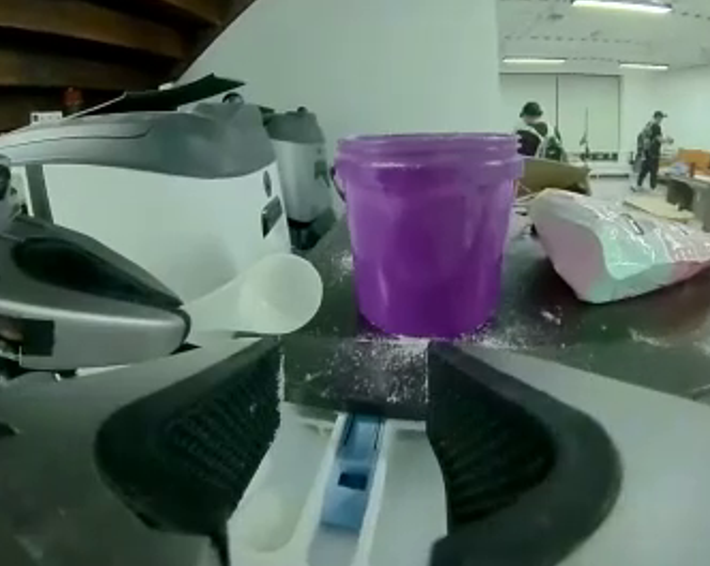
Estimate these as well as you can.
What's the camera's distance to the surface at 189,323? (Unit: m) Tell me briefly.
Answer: 0.16 meters.
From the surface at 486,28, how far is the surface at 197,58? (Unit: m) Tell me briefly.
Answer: 1.55 meters or so.
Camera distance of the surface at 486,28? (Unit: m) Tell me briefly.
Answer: Depth: 1.16 meters.
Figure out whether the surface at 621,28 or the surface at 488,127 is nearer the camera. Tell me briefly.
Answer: The surface at 488,127 is nearer the lens.
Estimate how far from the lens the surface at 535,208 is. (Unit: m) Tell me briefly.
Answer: Approximately 0.39 meters.
